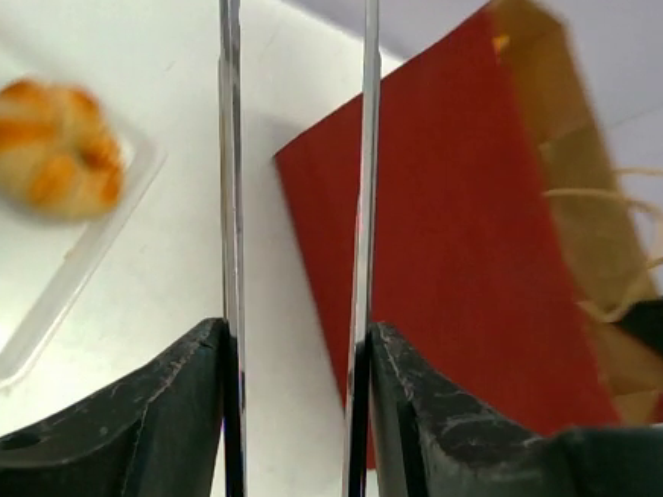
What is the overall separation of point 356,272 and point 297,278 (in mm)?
87

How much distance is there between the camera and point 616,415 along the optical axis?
0.37m

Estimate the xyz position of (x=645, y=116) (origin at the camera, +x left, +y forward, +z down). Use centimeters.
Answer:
(-47.2, 90.8, -19.9)

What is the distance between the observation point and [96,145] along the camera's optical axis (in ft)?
1.46

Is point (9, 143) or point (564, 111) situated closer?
point (9, 143)

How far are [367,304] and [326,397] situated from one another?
118 millimetres

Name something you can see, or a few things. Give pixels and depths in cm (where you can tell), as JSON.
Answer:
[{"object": "clear plastic tray", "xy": [43, 284]}, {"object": "round bun", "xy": [46, 146], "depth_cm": 39.9}]

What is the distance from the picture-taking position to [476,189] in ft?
1.33

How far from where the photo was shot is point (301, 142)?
21.82 inches

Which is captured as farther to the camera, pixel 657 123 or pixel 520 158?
pixel 657 123

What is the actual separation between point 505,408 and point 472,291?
8.9cm

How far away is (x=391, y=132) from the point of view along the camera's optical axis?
0.46 metres

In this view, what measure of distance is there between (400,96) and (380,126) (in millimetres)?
29

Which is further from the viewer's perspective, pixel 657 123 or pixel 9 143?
pixel 657 123

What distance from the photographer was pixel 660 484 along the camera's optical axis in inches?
1.27

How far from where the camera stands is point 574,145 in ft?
1.53

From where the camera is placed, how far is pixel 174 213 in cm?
50.9

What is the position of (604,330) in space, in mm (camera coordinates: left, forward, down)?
(-212, 464, 64)
